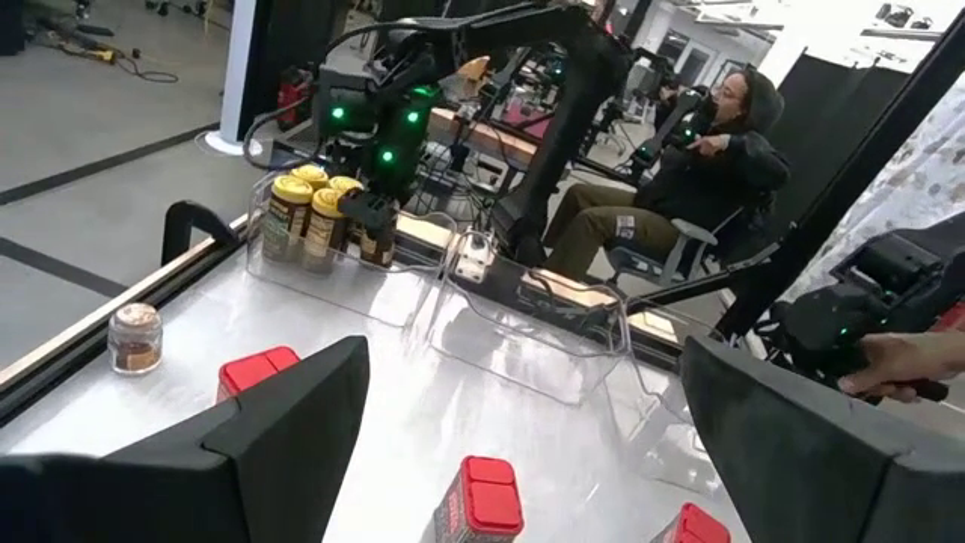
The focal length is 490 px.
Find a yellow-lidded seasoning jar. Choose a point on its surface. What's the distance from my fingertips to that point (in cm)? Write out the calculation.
Where the fingertips would meet: pixel (530, 360), depth ≈ 11.0 cm
Yellow-lidded seasoning jar: pixel (287, 217), depth ≈ 62.2 cm
Forward = object depth - fingertip depth = 62.2 - 11.0 = 51.2 cm
Right of the fingertips ≈ -26.3 cm
Down from the fingertips ≈ -9.2 cm
Total distance = sqrt(forward^2 + right^2 + down^2) = sqrt(51.2^2 + (-26.3)^2 + (-9.2)^2) = 58.3 cm
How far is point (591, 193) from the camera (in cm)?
182.5
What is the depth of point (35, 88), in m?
2.532
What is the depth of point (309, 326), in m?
0.585
